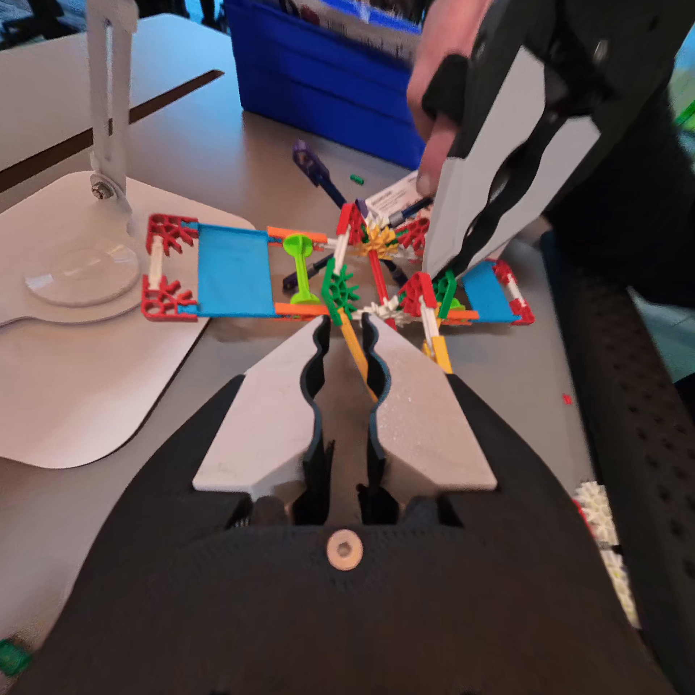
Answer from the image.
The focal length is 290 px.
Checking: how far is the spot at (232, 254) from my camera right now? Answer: Roughly 166 millimeters.
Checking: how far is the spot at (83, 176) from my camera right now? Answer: Roughly 251 millimeters.
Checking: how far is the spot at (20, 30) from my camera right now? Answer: Roughly 1749 millimeters.
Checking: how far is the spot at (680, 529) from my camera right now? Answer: Roughly 188 millimeters.
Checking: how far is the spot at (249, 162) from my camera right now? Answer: Roughly 331 millimeters.
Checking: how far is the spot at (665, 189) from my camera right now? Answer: Roughly 257 millimeters.
